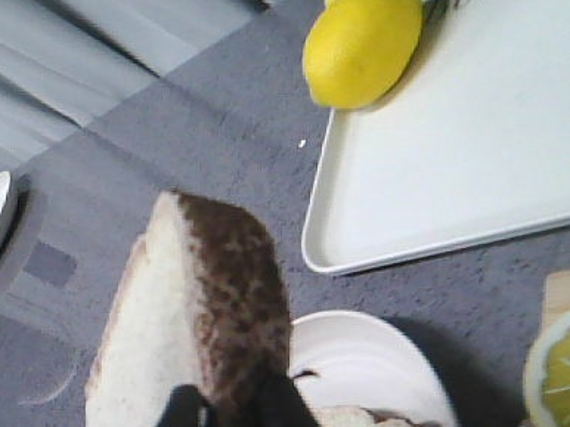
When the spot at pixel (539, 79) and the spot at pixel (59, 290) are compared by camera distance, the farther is the spot at pixel (59, 290).
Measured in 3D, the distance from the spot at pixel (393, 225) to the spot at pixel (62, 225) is 56.0 centimeters.
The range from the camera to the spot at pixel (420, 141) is 42.9 centimeters.
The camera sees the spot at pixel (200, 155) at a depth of 65.7 centimeters.
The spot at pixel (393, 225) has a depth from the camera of 40.9 centimeters.
